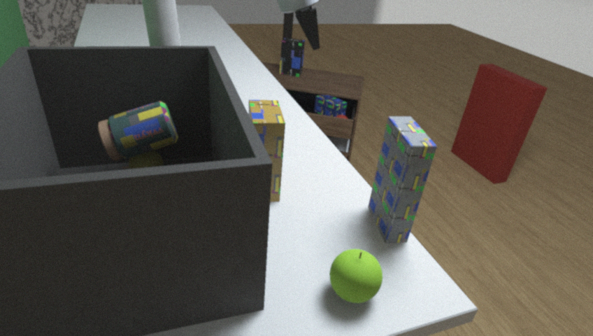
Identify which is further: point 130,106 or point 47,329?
point 130,106

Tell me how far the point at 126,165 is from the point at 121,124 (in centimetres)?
14.8

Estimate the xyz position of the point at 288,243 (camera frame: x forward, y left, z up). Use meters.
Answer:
(0.610, 0.012, -0.116)

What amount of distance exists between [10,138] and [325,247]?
45.3 cm

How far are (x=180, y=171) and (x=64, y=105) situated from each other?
0.43 m

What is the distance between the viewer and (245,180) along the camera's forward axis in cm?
38.8

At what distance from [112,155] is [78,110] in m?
0.12

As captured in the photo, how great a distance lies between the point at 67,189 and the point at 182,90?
41.0cm

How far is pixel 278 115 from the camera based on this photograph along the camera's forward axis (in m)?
0.64

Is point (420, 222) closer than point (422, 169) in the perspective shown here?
No

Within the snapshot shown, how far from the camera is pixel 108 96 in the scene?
2.231 feet

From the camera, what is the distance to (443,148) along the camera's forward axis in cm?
258.0

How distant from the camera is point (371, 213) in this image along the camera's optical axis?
0.69m

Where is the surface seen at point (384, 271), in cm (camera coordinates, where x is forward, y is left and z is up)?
(57.7, -12.9, -15.0)

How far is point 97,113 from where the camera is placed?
0.69 m

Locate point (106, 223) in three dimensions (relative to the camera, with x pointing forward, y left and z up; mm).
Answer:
(365, 175, -51)

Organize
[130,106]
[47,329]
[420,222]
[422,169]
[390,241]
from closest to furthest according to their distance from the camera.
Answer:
[47,329]
[422,169]
[390,241]
[130,106]
[420,222]

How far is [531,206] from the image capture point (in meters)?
2.10

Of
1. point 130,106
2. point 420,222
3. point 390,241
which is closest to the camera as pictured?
point 390,241

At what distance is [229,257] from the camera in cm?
43.6

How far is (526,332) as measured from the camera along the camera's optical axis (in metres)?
1.42

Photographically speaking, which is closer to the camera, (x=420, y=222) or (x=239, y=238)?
(x=239, y=238)

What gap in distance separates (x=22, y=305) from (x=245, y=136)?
27.5 centimetres
